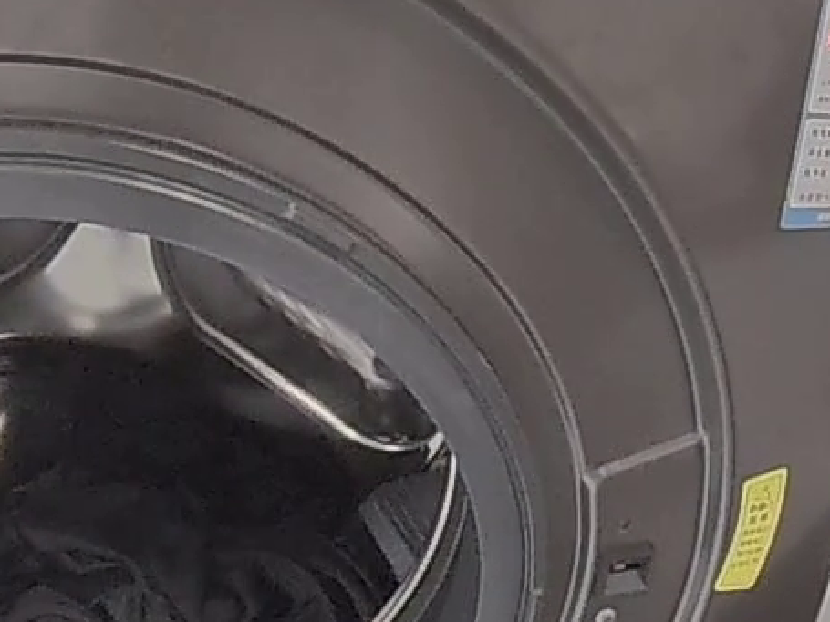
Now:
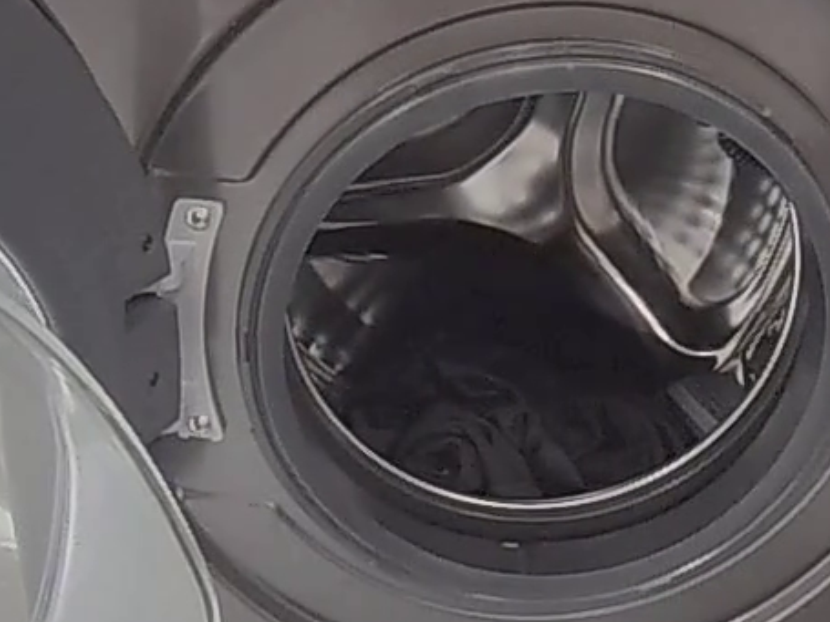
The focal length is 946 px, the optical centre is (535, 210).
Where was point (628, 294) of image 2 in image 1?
[287, 390]
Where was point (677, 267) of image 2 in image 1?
[345, 345]
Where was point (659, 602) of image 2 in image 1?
out of view
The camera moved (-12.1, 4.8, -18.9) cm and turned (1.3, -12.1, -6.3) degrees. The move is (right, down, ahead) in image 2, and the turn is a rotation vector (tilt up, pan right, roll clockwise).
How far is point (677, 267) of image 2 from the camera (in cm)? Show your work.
Match in image 1: (345, 345)
Lens distortion: small
Without the rotation = (345, 345) rotated by (-1.3, 12.1, 6.3) degrees = (532, 353)
Disparity in x = 532 - 677 = -145 px
Pixels from centre = 532 - 535 = -3 px
Depth = (focal length × move right - pixels from centre × move ahead) / disparity = (946 × (-12.1) - (-3) × (-18.9)) / (-145) = (-11446.6 - 56.7) / (-145) = -11503.3 / (-145) = 79.3 cm
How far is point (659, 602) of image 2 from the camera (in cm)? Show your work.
Match in image 1: out of view, so can't triangulate
Depth by eye ≈ 54.2 cm
